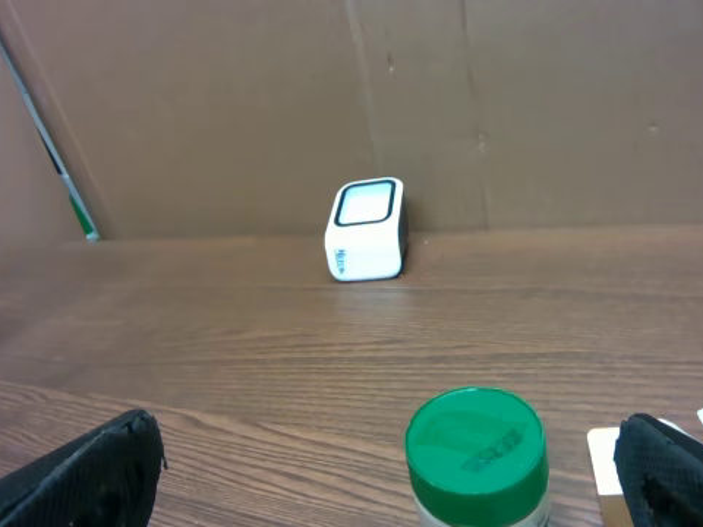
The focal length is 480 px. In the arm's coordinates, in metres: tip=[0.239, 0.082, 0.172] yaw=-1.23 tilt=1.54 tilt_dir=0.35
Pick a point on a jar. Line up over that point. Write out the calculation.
Jar: at (473, 445)
Where the gripper would land: below the picture
Error right in the picture: about 0.017 m
Error up in the picture: about 0.088 m
Picture right, in the arm's axes = (cos(yaw), sin(yaw)) = (cos(-1.23), sin(-1.23)) = (0.334, -0.942)
Picture up, in the arm's axes = (-sin(yaw), cos(yaw)) = (0.942, 0.334)
Move = error right * picture right + error up * picture up = 0.017 * (0.334, -0.942) + 0.088 * (0.942, 0.334) = (0.089, 0.013) m
Target = tip + move = (0.239, 0.082) + (0.089, 0.013) = (0.328, 0.095) m
Length of the move = sqrt(0.089^2 + 0.013^2) = 0.090 m
Lined up already (within 0.02 m)? 0.090 >= 0.02, so no
